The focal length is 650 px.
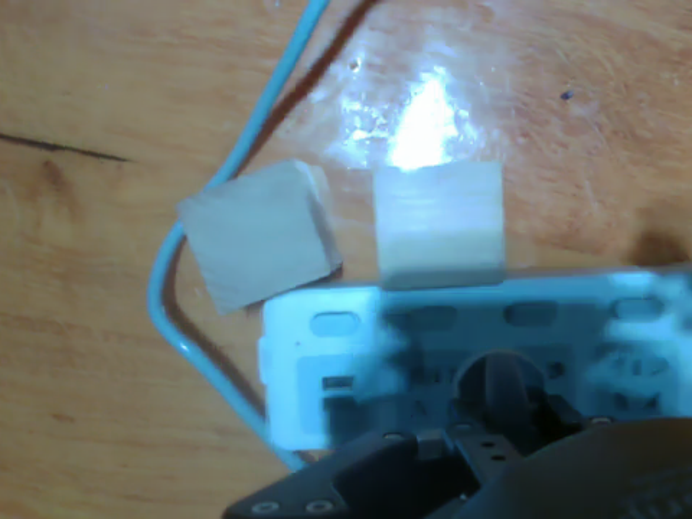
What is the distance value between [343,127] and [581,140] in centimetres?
10.8

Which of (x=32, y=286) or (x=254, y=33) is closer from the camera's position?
(x=254, y=33)

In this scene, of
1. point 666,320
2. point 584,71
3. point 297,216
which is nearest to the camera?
point 666,320

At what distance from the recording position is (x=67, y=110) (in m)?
0.310

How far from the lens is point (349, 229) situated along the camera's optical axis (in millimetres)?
299

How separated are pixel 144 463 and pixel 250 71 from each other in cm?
19.1

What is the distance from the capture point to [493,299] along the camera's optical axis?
21.7 cm

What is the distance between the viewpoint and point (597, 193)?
11.38 inches

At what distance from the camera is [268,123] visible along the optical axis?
0.302 metres

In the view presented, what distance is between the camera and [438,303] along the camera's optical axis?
0.220 metres

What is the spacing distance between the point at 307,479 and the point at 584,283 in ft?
0.444

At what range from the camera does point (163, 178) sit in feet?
1.013

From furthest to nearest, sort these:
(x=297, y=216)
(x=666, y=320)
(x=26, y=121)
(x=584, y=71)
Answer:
1. (x=26, y=121)
2. (x=584, y=71)
3. (x=297, y=216)
4. (x=666, y=320)

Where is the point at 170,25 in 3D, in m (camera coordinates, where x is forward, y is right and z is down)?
(0.302, -0.078, -0.105)

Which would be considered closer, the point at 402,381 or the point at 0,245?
the point at 402,381

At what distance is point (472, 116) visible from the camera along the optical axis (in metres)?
0.292

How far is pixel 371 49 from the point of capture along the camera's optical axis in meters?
0.294

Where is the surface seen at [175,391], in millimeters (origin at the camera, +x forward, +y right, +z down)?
(317, -80, 62)

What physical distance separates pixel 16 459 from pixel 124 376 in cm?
6.8

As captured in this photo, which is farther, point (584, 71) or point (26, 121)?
point (26, 121)

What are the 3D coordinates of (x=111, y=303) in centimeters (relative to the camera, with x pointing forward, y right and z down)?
(31.6, -10.9, 2.1)

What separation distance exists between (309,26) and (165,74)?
0.071m

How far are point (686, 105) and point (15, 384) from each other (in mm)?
337
